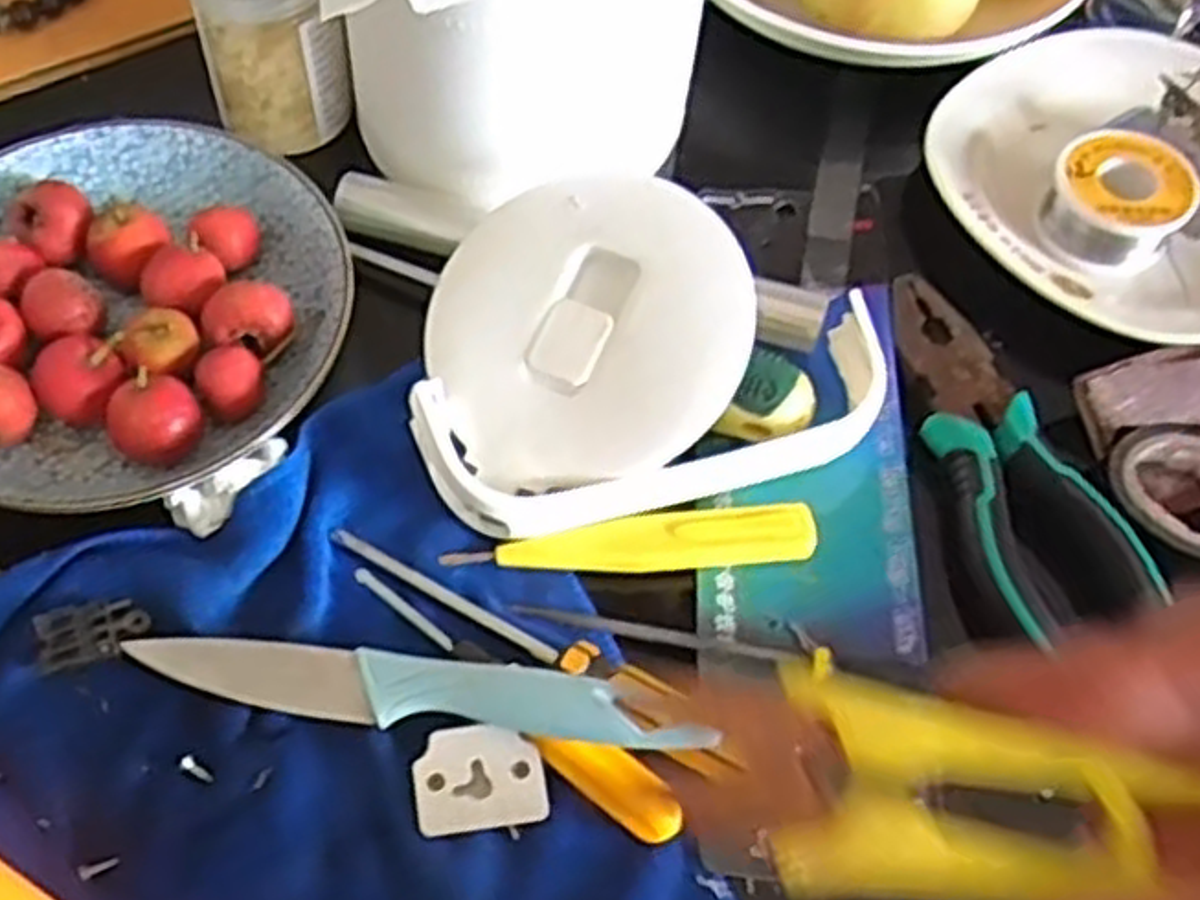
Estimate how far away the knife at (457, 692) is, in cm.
37.3
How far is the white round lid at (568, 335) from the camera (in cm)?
42.7
